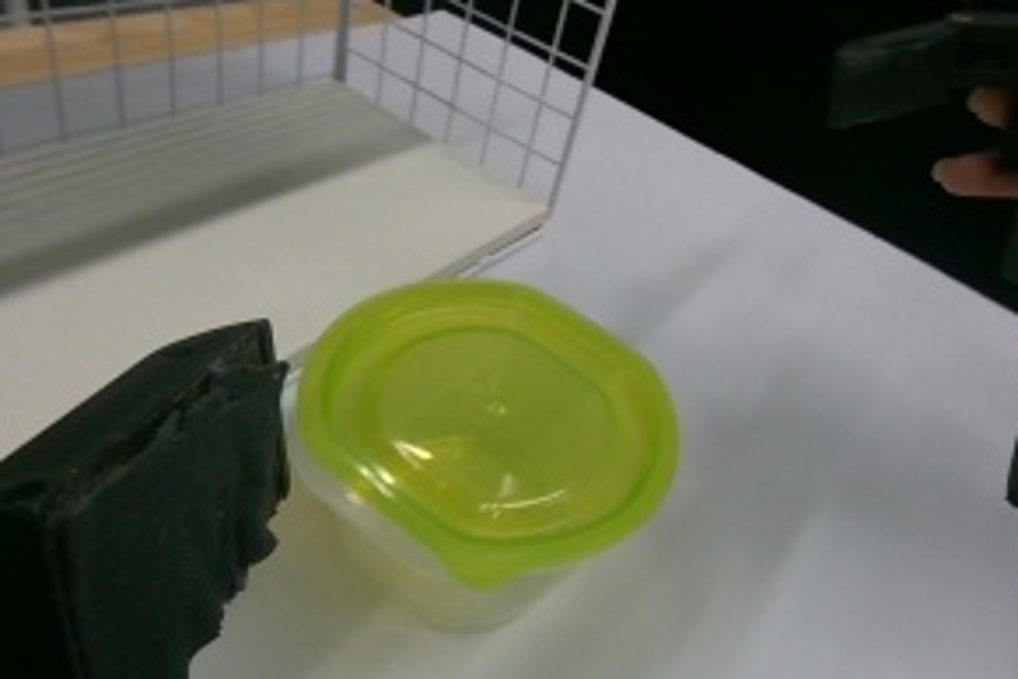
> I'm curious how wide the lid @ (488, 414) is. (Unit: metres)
Roughly 0.099 metres.
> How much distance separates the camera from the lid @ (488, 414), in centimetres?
Roughly 21.5 centimetres.
